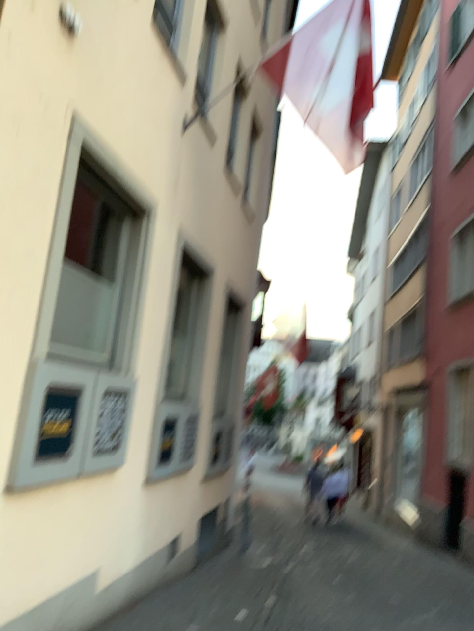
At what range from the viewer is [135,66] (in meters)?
4.02

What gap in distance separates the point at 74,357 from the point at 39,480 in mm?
766

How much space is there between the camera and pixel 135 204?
14.1 feet

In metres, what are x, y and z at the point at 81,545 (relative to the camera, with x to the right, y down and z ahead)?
(-1.08, 1.65, 3.68)

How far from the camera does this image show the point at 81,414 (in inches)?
135

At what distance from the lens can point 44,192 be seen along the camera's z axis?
295 cm

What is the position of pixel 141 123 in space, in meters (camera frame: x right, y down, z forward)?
(-0.75, -1.46, 4.16)

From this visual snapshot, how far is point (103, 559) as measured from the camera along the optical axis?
13.3 feet

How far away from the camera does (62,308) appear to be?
3.42 metres

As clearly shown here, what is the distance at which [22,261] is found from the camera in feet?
9.22

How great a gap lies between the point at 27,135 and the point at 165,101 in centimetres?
216

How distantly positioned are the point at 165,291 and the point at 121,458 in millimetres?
1498

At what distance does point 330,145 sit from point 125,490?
138 inches

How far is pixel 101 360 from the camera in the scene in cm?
377

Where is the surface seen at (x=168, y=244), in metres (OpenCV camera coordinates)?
(-0.62, -0.58, 4.77)

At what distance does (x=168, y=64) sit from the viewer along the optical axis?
4695mm

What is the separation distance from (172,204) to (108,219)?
777 mm

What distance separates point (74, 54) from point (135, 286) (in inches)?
70.7
